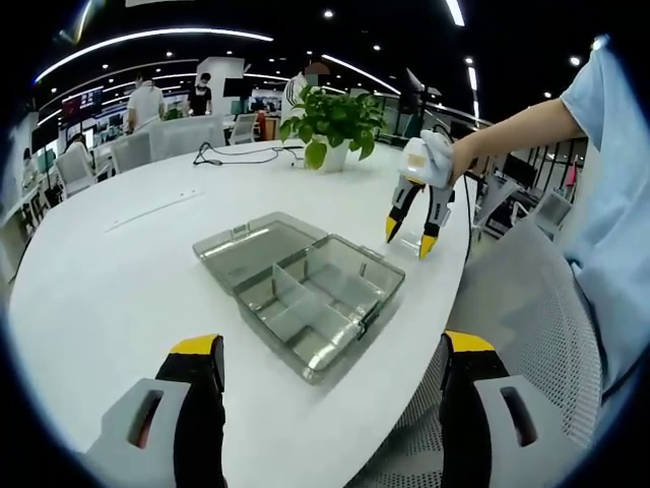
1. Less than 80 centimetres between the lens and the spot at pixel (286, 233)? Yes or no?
yes
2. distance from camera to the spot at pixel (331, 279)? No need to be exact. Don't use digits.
twenty-eight centimetres
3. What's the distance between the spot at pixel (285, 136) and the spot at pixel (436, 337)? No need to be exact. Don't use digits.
sixty-six centimetres
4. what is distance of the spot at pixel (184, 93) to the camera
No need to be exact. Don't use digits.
three hundred twenty-five centimetres
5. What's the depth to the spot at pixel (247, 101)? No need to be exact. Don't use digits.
three hundred four centimetres
